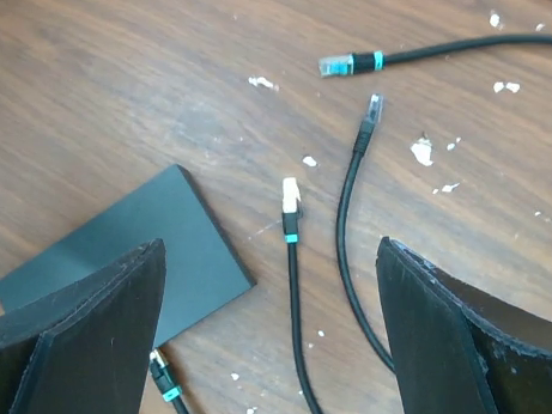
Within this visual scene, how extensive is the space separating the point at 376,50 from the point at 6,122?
29.1 cm

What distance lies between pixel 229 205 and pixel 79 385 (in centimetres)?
25.9

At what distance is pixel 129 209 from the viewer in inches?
12.75

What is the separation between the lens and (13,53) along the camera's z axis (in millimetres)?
369

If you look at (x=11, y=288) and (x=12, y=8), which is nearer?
(x=11, y=288)

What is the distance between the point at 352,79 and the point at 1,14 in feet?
0.94

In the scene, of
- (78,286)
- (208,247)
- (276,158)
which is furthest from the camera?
(276,158)

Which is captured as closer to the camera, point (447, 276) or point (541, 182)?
point (447, 276)

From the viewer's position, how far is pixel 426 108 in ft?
1.09

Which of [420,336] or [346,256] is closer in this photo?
[420,336]

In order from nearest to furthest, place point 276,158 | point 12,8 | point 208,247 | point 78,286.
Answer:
point 78,286 < point 208,247 < point 276,158 < point 12,8

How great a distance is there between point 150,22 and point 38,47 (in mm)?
93

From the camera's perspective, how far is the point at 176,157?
0.35 meters

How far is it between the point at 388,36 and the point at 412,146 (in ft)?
0.27

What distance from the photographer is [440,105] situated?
0.33 metres

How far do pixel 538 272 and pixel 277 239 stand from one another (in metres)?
0.18

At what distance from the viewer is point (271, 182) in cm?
34.0

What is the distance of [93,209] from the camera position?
353 mm

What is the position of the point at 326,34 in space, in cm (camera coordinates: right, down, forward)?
(3.7, -12.8, 34.4)

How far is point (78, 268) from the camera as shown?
0.33 meters

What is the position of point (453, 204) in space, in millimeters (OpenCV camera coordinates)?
(123, -2, 327)

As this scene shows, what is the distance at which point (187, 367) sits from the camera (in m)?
0.34

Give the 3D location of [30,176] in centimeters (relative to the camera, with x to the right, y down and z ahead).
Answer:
(-19.0, -2.4, 36.0)
